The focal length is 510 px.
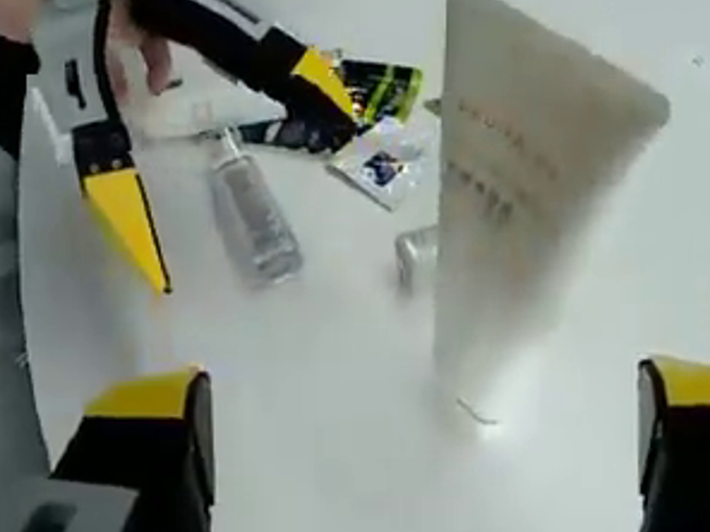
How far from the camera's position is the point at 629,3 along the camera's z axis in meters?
0.45

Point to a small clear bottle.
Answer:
(250, 212)

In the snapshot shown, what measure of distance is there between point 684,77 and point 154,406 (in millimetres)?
467

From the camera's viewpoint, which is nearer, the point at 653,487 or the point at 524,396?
the point at 653,487

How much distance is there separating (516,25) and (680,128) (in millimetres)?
327

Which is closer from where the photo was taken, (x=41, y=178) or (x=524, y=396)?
(x=524, y=396)

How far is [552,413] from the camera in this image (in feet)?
0.71

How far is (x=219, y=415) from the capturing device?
9.29 inches

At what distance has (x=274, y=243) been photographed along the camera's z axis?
26.3cm

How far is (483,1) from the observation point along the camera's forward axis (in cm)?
9.0

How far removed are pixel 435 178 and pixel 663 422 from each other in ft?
0.83

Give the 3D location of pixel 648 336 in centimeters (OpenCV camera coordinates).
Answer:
(14.9, 4.4, 23.1)

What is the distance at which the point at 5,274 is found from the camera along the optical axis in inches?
11.97

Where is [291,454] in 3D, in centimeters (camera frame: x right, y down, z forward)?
(-3.1, 8.8, 22.2)

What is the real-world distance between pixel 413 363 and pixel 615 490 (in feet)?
0.38

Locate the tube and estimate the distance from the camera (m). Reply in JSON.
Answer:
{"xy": [516, 197], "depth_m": 0.107}

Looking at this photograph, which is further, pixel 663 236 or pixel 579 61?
pixel 663 236

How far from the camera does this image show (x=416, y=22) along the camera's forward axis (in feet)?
1.48

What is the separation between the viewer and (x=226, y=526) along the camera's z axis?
0.664 feet
